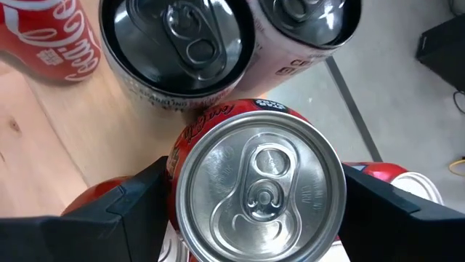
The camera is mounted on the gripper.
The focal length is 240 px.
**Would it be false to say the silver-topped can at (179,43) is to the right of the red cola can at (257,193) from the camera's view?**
Yes

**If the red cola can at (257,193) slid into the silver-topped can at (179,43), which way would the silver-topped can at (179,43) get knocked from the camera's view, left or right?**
Left

